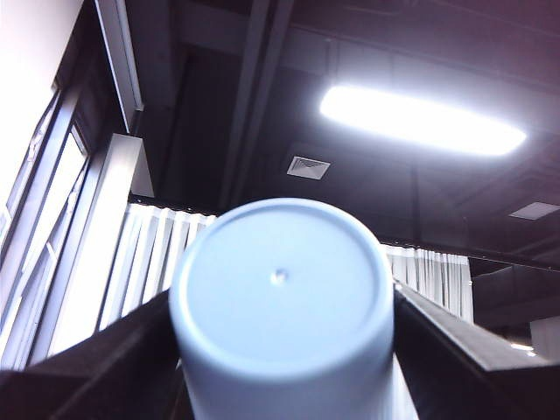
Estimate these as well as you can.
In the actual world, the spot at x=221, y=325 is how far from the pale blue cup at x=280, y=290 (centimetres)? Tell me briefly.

Roughly 1.7 centimetres in a straight line.

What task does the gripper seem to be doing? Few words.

Gripping a light blue cup-like object

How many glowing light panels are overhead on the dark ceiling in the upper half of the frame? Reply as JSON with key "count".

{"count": 1}

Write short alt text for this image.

A pale blue round object held up close to the camera, with a dark ceiling and white curtains behind it.

